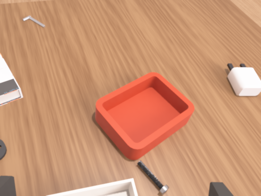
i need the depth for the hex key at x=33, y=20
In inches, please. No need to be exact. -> 16 in.
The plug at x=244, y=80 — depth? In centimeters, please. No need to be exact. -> 35 cm.
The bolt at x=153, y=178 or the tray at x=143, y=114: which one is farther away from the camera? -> The tray.
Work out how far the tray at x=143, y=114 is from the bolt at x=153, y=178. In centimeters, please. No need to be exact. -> 8 cm.
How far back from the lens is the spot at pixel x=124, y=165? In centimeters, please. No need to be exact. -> 27 cm.
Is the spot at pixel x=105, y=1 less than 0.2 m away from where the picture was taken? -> No.
